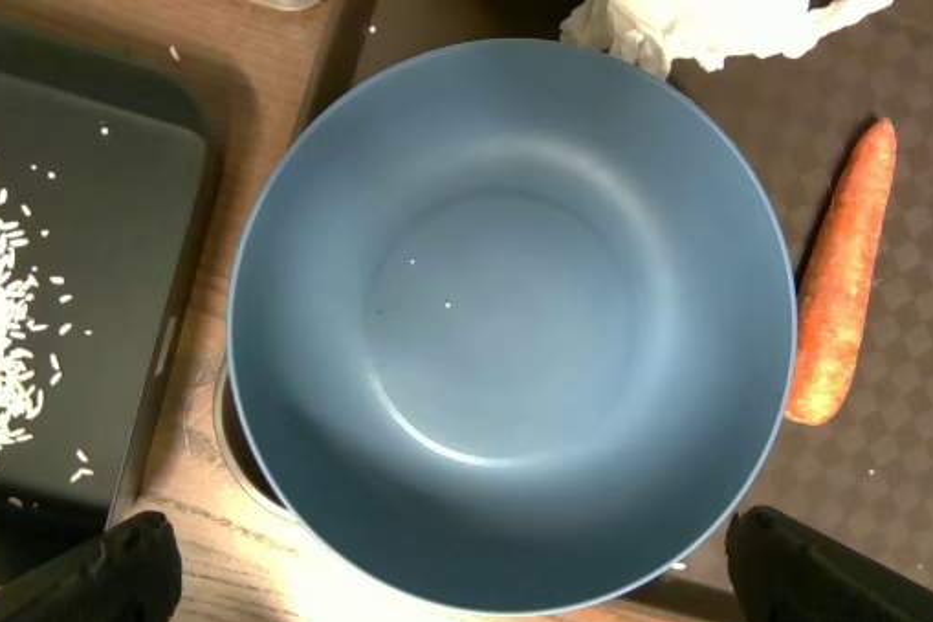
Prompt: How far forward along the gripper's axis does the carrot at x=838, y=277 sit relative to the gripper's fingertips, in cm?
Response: 15.9 cm

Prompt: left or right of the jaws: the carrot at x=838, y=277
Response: right

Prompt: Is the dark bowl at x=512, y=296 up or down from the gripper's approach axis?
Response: down

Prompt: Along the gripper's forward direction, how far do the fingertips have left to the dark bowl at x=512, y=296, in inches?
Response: 6.4 in

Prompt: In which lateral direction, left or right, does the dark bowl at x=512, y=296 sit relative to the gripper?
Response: right

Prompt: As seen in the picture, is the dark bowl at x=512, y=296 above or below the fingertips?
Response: above

